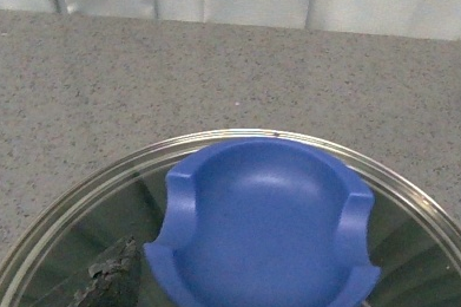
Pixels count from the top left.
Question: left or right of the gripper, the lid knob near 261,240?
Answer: left

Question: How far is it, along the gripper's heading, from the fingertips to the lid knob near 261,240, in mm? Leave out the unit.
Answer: 17

